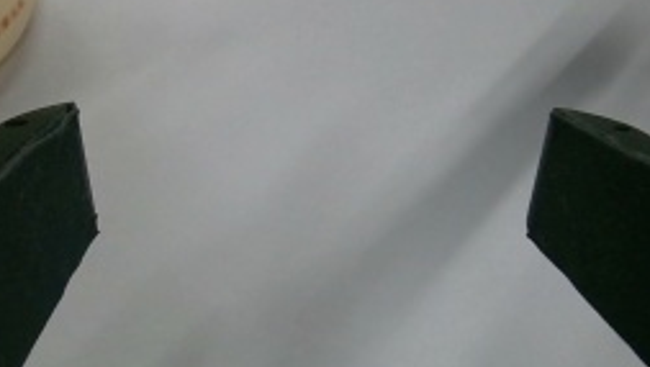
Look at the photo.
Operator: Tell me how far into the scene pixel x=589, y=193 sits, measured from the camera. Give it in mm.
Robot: 89 mm
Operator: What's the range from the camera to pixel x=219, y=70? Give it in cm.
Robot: 20.5 cm
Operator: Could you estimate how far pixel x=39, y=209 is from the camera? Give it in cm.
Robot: 7.9 cm
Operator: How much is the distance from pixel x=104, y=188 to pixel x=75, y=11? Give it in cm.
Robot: 8.0 cm
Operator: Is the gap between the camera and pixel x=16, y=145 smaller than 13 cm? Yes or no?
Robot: yes
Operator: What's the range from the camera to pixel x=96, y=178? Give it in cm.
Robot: 17.5 cm
